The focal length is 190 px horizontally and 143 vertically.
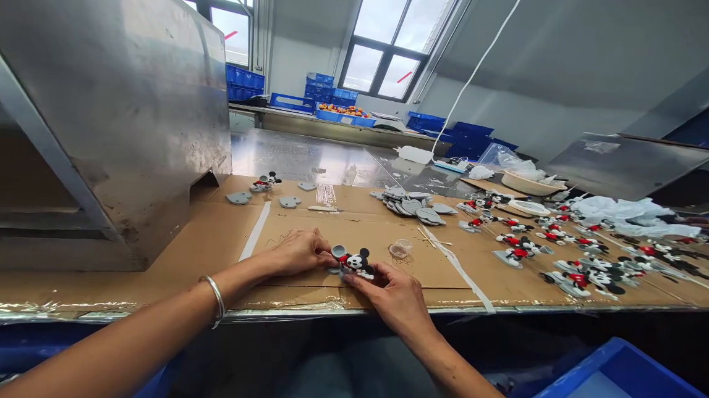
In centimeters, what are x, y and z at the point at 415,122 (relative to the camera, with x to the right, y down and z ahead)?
(96.6, -163.3, 314.6)

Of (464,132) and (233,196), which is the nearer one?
(233,196)

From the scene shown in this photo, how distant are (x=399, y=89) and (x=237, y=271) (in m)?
3.807

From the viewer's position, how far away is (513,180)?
107.9 cm

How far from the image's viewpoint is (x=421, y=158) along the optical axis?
3.620ft

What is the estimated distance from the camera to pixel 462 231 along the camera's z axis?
0.533 metres

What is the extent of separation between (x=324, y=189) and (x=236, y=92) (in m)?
1.107

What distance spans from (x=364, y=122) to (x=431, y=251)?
3.623 feet

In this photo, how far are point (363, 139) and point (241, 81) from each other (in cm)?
89.2

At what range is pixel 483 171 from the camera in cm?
107.2

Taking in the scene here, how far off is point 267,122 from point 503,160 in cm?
143.1

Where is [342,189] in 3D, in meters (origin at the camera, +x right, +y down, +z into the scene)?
(-0.039, -0.041, 0.597)

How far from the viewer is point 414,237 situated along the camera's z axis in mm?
450

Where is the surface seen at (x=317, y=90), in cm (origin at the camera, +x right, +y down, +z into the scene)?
(-48.0, -190.6, 240.2)

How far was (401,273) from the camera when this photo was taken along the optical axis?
272 mm

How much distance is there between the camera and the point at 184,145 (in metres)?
0.274

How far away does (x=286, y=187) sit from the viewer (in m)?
0.516

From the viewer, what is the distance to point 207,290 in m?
0.192

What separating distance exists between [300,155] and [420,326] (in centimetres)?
75.6
